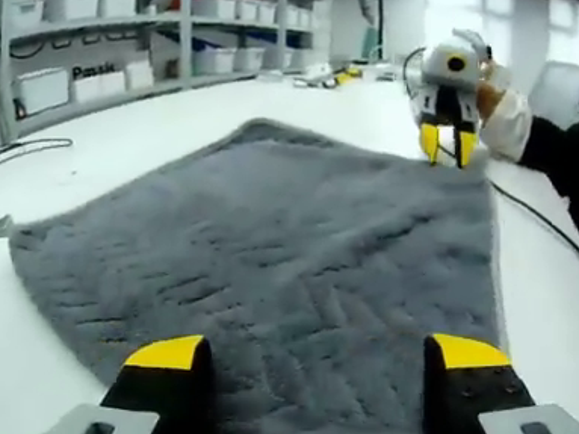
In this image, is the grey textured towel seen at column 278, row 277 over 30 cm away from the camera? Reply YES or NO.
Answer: NO.
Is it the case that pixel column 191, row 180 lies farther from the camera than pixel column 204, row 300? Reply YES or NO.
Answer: YES.
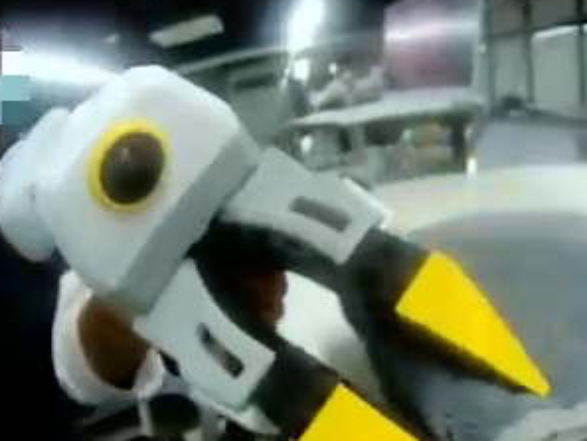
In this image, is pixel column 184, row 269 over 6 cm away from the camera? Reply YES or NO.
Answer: YES.
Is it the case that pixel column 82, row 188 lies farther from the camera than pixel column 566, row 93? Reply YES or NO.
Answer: NO.
